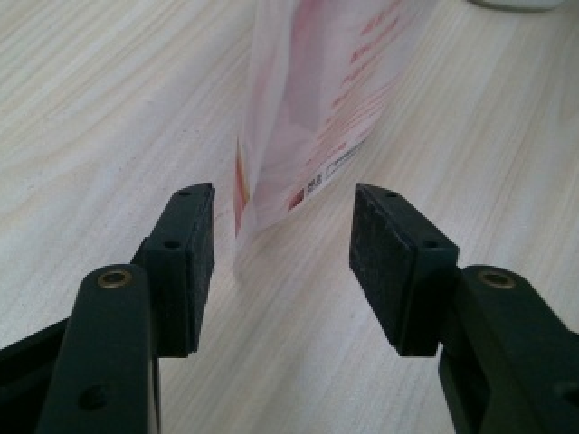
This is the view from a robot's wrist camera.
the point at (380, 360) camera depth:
152 millimeters.
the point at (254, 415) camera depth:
137 millimeters.
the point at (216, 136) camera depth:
179 millimeters.
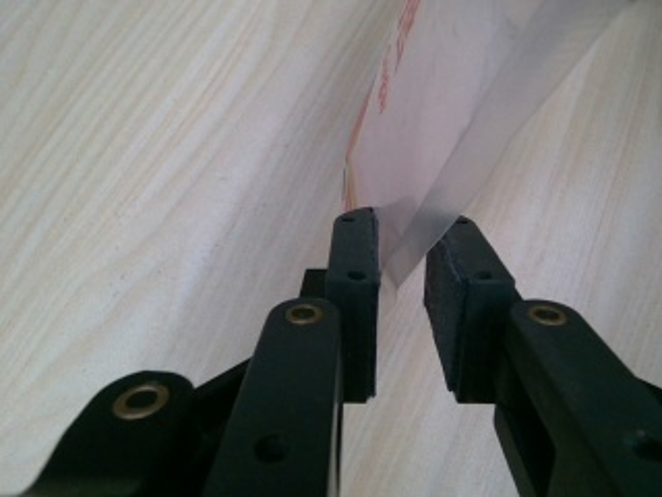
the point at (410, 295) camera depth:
184 millimeters.
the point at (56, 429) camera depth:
172 millimeters.
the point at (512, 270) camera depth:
186 millimeters.
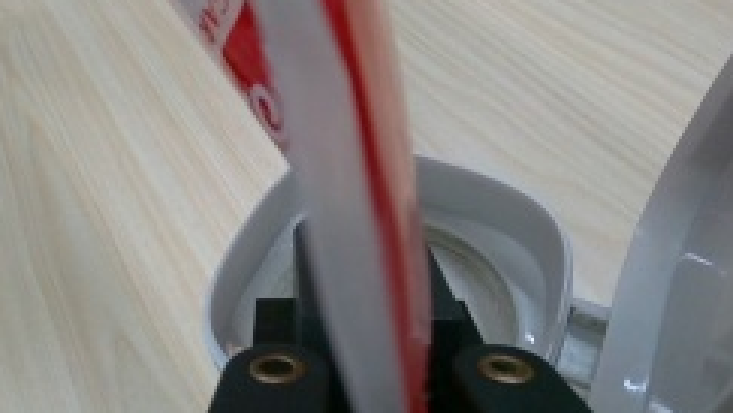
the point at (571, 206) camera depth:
290 millimeters.
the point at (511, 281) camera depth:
167 millimeters.
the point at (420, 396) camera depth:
82 millimeters.
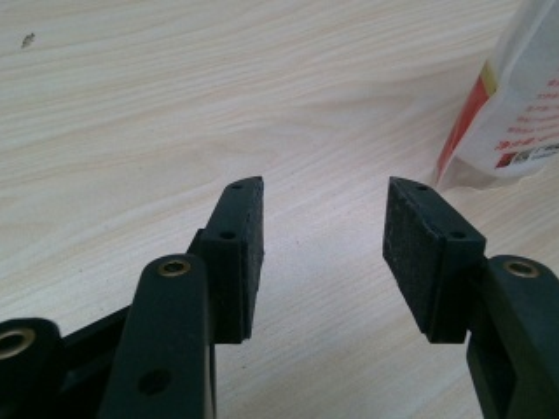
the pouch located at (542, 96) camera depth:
128 millimeters.
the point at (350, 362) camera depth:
135 millimeters.
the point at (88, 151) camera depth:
188 millimeters.
